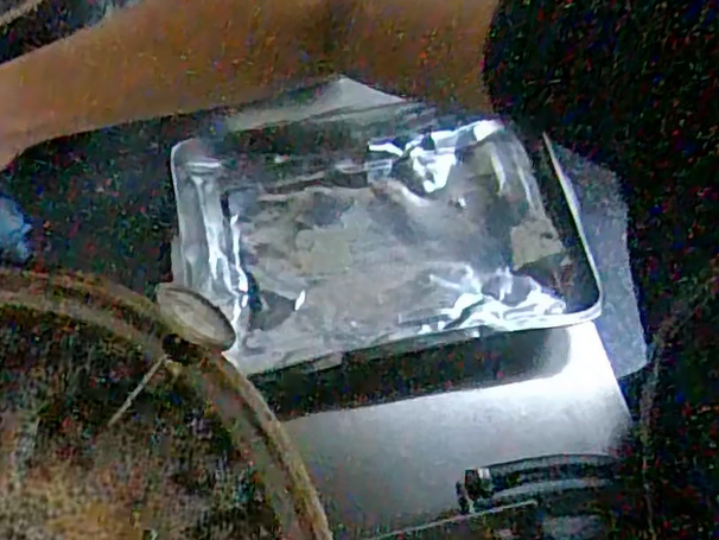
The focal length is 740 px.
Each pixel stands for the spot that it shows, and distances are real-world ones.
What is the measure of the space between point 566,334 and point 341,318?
0.680 ft

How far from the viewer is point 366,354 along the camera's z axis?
2.087 feet

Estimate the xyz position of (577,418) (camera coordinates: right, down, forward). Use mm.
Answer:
(198, 135, 678)

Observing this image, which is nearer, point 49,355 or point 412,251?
point 49,355

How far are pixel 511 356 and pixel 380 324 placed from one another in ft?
0.416

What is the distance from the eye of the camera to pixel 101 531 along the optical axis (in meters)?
0.398

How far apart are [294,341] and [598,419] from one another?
0.946 feet

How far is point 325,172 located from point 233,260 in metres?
0.134

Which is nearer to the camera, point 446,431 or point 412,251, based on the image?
point 446,431

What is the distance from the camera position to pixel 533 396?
67.0 cm

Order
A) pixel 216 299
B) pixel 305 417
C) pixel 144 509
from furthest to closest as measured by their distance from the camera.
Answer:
pixel 216 299 → pixel 305 417 → pixel 144 509

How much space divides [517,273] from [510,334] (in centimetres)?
9.2

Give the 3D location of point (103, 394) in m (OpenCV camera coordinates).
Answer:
(-0.150, 0.073, 0.431)

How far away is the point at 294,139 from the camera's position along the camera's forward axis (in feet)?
2.531

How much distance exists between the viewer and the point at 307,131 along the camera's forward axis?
2.529ft

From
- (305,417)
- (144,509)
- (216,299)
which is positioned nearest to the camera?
(144,509)

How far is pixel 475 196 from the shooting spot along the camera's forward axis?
76.0 centimetres

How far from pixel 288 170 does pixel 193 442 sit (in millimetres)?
407

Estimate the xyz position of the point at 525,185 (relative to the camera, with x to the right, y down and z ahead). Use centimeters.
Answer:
(16.4, -8.3, 74.9)

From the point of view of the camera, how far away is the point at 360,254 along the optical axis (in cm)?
75.1

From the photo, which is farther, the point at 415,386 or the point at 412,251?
the point at 412,251

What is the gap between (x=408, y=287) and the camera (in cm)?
72.3

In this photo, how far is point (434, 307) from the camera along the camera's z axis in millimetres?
710
